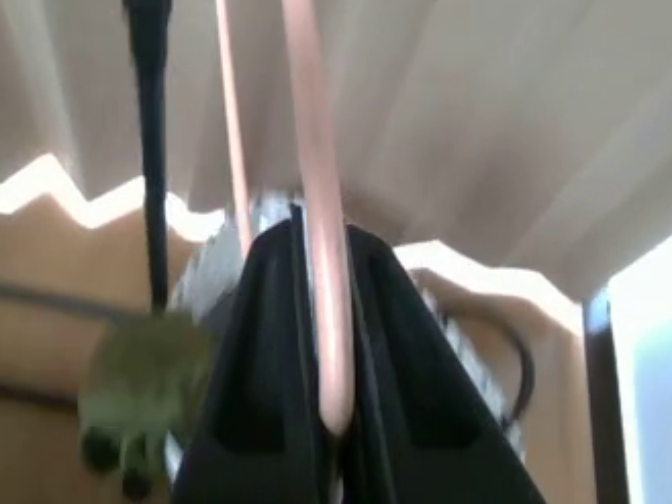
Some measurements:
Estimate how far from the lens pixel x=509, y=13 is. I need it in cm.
80.5 cm

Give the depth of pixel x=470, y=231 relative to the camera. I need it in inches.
45.7 in

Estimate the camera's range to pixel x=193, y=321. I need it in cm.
61.1 cm

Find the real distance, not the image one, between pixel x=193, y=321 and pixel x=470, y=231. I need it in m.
0.666 m

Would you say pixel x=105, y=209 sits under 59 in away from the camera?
yes

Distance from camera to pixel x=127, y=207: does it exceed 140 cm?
no

